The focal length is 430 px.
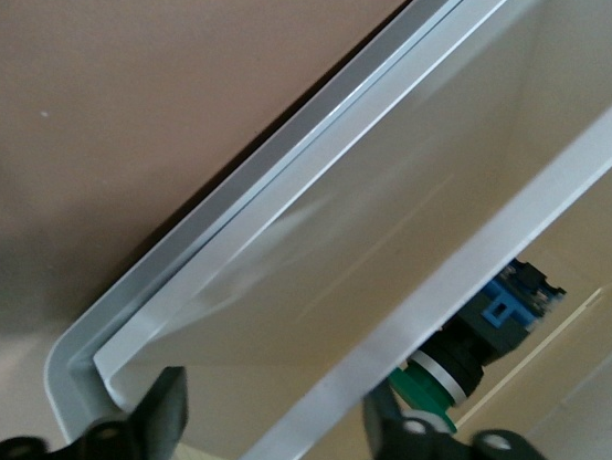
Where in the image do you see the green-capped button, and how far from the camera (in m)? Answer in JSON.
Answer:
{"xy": [430, 386], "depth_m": 0.179}

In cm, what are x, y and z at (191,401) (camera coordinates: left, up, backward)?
(4.9, -7.4, -18.4)

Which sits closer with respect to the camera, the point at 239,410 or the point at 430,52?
the point at 430,52

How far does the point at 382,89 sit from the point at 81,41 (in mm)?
90

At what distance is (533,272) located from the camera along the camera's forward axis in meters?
0.20

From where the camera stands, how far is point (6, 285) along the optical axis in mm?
128

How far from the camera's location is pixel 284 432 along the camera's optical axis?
124 mm

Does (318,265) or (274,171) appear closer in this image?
(274,171)

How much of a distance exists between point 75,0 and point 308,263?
0.443 ft

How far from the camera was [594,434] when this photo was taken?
197 millimetres

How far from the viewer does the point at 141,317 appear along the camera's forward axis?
0.492 feet

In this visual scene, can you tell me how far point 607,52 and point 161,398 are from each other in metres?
0.23

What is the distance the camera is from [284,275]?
7.45 inches

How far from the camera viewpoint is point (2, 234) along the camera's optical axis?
0.12 metres

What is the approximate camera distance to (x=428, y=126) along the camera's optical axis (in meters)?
0.18

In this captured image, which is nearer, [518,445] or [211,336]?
[518,445]

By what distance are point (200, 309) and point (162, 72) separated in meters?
0.09

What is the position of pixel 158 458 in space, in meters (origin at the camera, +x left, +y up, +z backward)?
(0.045, -0.070, -0.131)
